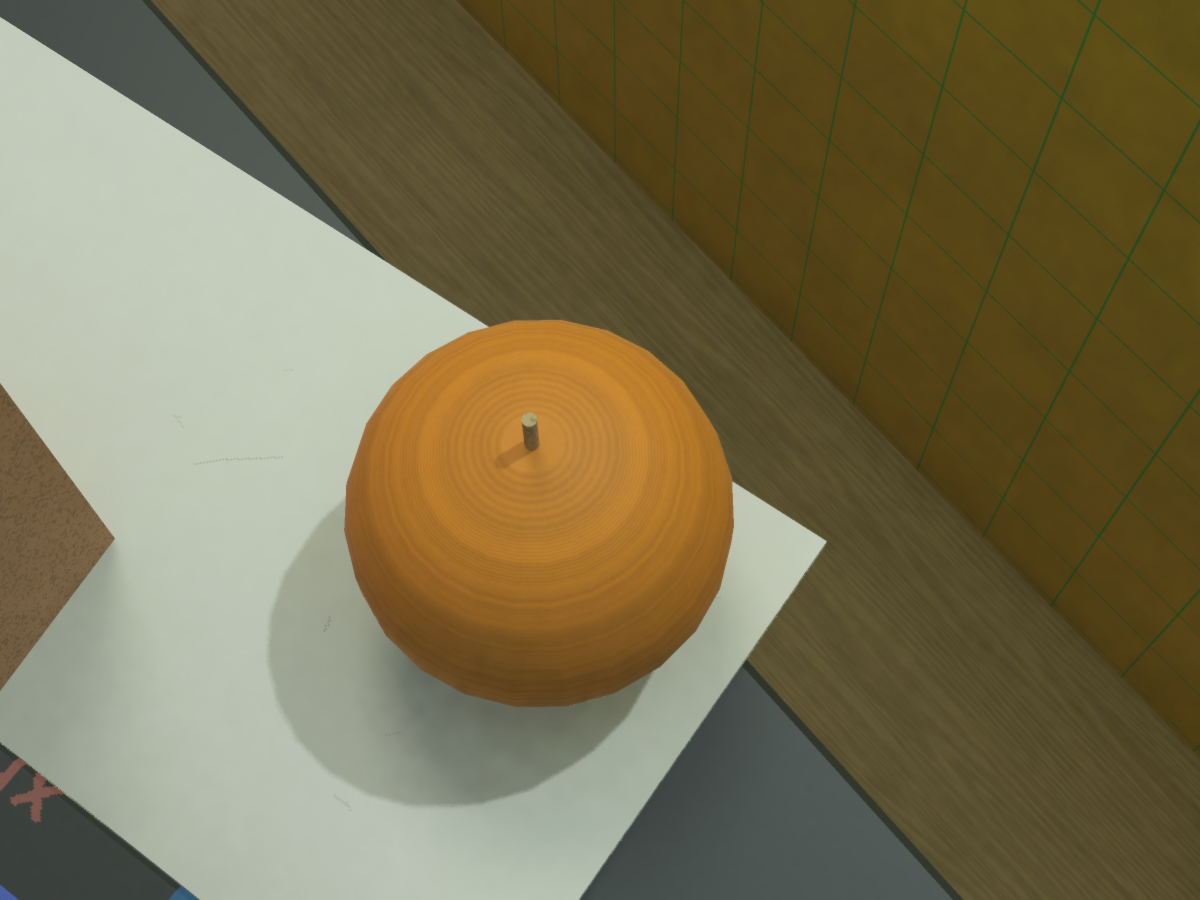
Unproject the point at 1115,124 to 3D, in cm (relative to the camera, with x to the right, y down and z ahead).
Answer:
(20.1, -12.7, 72.8)

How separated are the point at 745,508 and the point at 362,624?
0.079 meters

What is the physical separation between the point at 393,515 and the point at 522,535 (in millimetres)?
24

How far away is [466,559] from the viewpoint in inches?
12.07

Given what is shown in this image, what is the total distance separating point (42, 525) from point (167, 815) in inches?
2.34

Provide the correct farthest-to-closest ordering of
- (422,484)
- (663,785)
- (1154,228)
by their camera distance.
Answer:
(1154,228) → (663,785) → (422,484)

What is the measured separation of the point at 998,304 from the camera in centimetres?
89.9

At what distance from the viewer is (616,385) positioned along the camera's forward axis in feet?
1.039

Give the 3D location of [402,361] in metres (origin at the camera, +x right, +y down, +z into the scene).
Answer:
(-0.041, -0.018, 0.386)

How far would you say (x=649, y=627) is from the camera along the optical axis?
1.035 feet

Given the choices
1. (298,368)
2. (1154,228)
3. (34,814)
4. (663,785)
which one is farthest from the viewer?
(1154,228)

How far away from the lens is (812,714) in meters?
1.057

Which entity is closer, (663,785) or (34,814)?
(34,814)

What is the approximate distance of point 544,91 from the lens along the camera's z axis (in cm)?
121.8

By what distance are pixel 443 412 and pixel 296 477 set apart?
0.072 m

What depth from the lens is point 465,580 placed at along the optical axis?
12.10 inches

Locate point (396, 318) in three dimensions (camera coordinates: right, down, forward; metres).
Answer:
(-0.043, -0.027, 0.390)

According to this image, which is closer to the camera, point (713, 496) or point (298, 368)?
point (713, 496)

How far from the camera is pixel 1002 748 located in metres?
1.048

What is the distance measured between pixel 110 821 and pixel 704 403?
2.633ft

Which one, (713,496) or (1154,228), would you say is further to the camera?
(1154,228)

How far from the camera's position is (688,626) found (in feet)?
1.068
